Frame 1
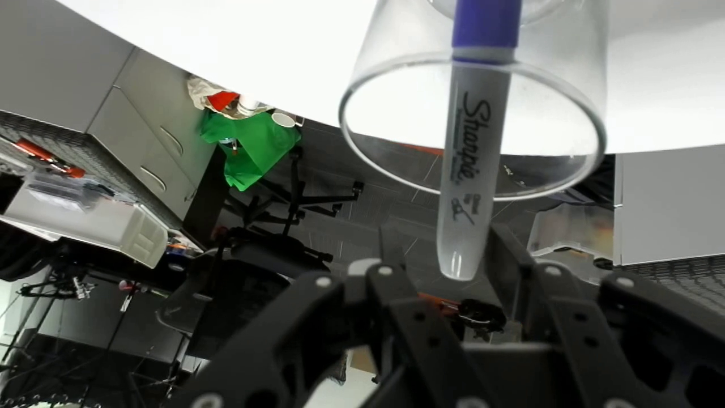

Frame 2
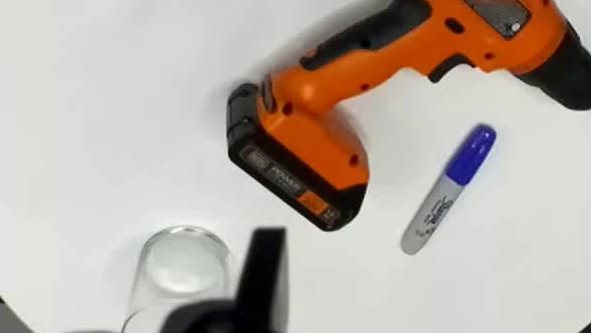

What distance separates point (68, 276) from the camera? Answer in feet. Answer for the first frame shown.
11.4
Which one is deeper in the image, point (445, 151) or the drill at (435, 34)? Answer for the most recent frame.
point (445, 151)
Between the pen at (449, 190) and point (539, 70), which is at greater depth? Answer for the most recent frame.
pen at (449, 190)
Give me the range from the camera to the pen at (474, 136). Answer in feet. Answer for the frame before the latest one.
0.4
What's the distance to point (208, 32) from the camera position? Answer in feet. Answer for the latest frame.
1.7
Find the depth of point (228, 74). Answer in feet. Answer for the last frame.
1.8
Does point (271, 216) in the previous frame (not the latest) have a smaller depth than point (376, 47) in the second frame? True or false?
False.
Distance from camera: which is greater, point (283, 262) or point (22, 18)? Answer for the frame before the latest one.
point (283, 262)
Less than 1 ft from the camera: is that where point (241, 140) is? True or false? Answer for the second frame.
False.
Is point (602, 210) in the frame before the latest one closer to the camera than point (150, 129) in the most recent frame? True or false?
False.
